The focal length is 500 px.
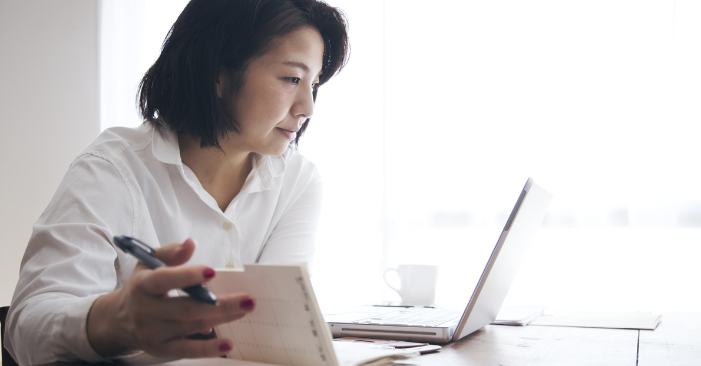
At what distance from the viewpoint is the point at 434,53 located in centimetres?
217

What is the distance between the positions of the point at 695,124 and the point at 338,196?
4.60ft

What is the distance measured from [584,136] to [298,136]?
1182mm

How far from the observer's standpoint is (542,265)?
1.91m

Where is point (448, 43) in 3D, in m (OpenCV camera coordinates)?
(0.42, -0.60, 2.16)

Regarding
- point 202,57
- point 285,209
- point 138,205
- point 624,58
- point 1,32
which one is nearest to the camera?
point 138,205

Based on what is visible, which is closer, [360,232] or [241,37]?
[241,37]

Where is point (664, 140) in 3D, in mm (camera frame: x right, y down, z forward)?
(1149, -154, 1825)

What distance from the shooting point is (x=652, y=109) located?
185cm

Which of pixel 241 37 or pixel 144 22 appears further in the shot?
pixel 144 22

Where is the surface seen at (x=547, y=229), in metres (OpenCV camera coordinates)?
(0.76, 0.18, 1.92)

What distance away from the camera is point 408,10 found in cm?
223

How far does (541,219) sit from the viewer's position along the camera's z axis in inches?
40.9

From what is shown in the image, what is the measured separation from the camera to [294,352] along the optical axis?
1.65ft

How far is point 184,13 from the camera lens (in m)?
1.07

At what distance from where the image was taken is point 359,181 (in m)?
2.24

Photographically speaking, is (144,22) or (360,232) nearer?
(360,232)

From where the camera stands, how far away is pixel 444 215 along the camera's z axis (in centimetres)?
209

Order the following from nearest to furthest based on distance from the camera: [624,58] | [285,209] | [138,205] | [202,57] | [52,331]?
[52,331] → [138,205] → [202,57] → [285,209] → [624,58]

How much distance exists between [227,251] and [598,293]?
57.8 inches

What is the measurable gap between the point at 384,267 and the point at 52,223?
1608 millimetres

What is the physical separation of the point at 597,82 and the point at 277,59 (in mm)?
1418

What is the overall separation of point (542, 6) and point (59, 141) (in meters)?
2.41
